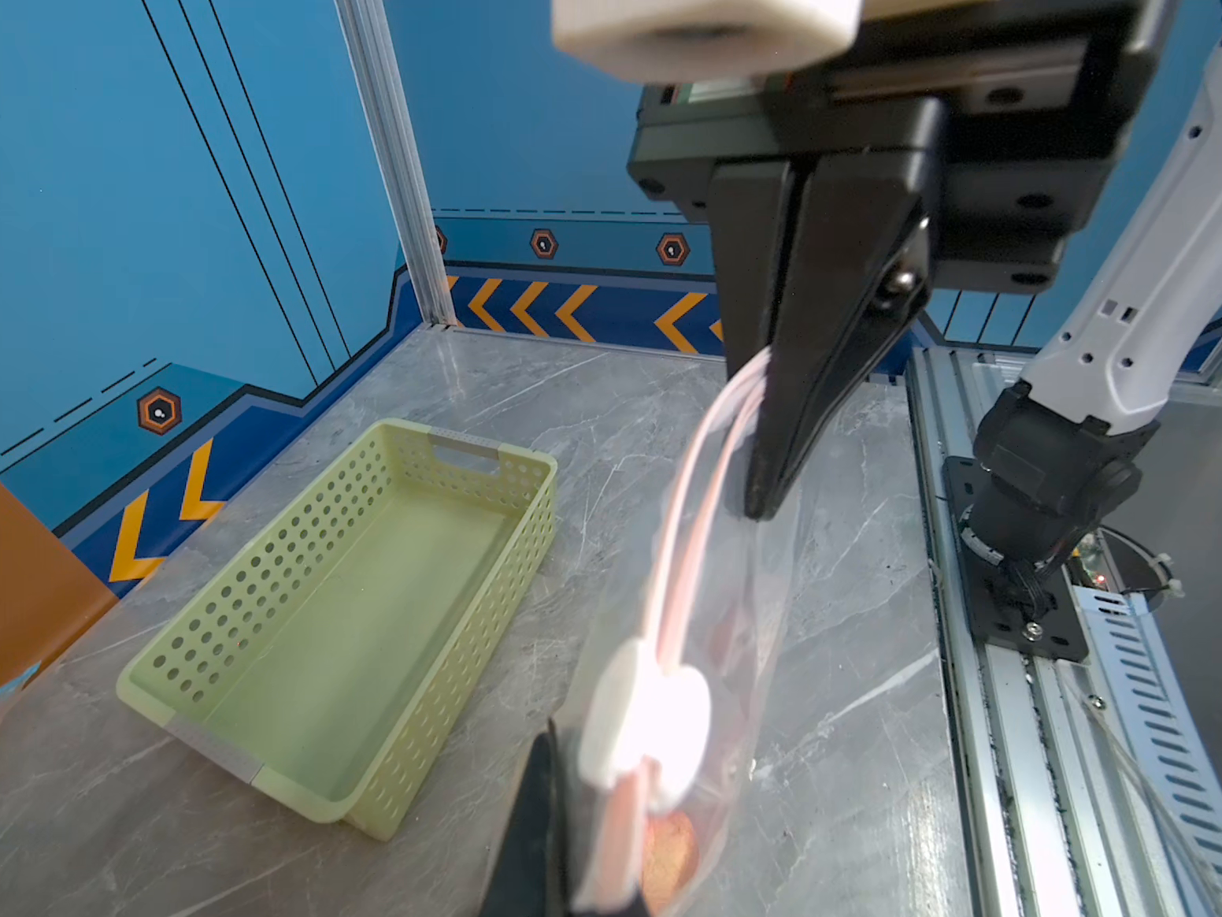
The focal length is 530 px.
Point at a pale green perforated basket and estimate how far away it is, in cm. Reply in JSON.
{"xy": [311, 673], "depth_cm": 43.5}
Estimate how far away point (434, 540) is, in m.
0.528
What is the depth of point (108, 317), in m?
0.502
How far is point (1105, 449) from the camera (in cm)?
34.0
